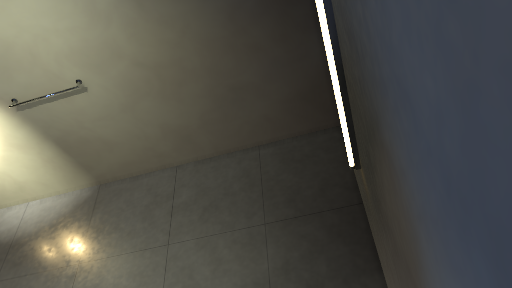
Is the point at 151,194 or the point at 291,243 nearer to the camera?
the point at 291,243

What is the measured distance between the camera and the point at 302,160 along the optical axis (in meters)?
3.545

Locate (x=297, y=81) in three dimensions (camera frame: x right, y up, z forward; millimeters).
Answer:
(329, 496, 3338)

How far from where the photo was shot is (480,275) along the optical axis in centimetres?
52.5

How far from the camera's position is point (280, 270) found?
2.913 meters

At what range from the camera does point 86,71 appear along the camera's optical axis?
3.173 m

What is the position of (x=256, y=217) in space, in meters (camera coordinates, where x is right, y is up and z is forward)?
(0.004, -0.572, 3.279)

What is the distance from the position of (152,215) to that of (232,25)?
1.741m

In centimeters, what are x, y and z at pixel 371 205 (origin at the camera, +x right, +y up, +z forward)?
(61.8, -32.9, 225.1)

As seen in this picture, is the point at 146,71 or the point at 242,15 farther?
the point at 146,71

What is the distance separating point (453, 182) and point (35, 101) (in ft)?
11.377

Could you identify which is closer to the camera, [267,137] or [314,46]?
[314,46]

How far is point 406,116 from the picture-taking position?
0.740 m

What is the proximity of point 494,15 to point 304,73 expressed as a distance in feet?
9.880

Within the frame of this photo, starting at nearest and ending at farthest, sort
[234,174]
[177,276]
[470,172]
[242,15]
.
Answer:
[470,172] < [242,15] < [177,276] < [234,174]

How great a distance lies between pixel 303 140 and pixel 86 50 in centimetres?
188.4

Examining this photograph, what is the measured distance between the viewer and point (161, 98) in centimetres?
338.8

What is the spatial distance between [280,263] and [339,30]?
1.855m

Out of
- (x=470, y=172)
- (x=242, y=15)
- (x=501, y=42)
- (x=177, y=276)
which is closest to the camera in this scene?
(x=501, y=42)

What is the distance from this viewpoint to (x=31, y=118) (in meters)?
3.464

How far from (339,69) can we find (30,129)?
9.300 ft

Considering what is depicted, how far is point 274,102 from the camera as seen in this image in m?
3.477

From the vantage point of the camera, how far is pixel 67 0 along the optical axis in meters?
2.780
